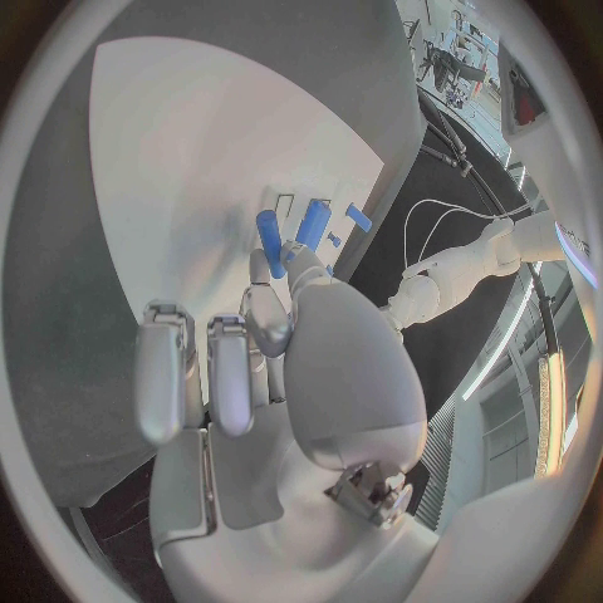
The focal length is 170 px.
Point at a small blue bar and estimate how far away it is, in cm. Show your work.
Position in the image: (313, 226)
Endpoints: (303, 220), (324, 228)
Apparent size = √((324 − 303)² + (228 − 220)²) = 22 px
True size ≈ 2.2 cm
Depth = focal length × true size ÷ apparent size = 170 × 2.2 ÷ 22 = 17.0 cm
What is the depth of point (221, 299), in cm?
15.6
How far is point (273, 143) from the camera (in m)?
0.10
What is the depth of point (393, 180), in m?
0.38
